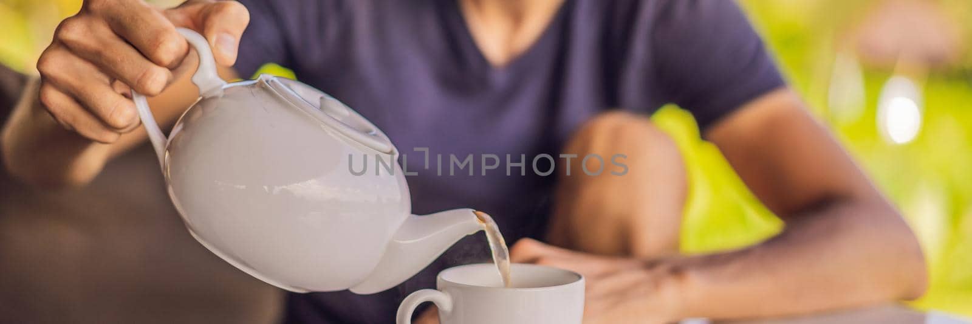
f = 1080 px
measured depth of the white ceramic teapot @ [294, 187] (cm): 58
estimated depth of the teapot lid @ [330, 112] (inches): 24
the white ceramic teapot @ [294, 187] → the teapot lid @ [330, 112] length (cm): 5
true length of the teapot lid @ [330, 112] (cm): 9
